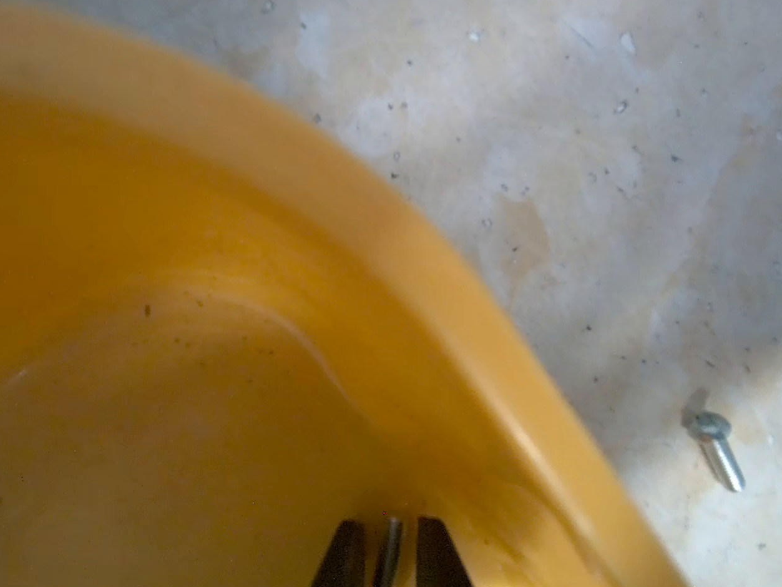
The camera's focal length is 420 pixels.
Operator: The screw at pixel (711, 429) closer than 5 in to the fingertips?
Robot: yep
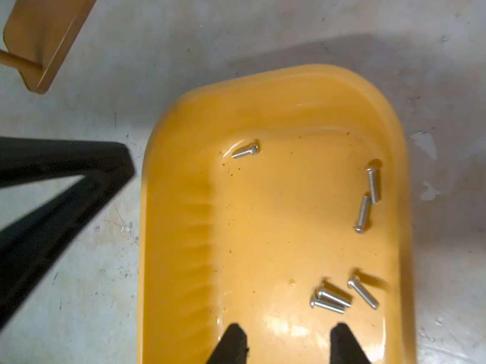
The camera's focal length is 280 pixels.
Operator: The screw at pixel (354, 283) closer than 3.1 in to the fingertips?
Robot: nope
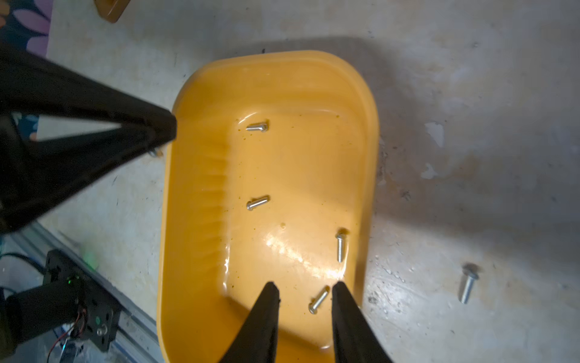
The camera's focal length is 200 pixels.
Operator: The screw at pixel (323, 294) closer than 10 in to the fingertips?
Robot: yep
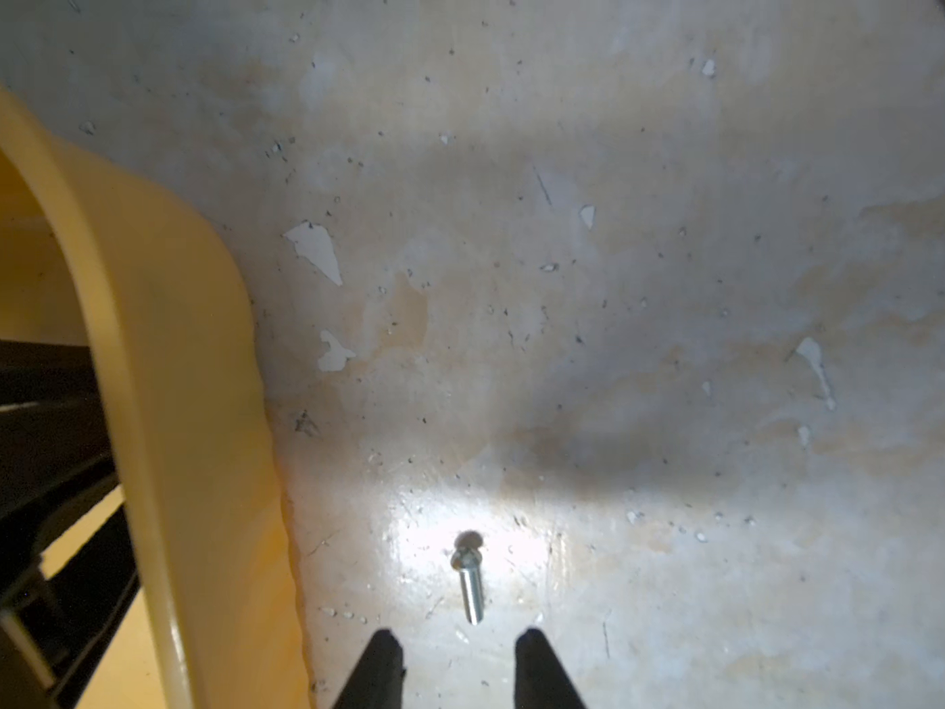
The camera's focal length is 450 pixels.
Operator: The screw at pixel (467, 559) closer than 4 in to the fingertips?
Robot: yep
